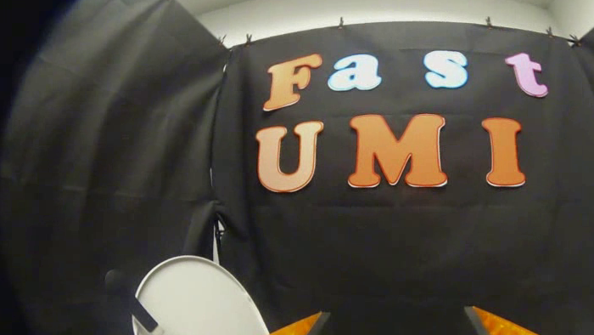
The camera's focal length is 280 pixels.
Is the gap between the camera and the surface at column 347, row 69 smaller than 2.9 m? Return a boolean.
Answer: True
Which of the surface at column 559, row 213 or the toilet lid located at column 197, row 308 is the shorter distance from the camera?
Answer: The toilet lid located at column 197, row 308
Please report the distance between the lens and the surface at column 406, row 2. In m, please.
Answer: 1.588 m
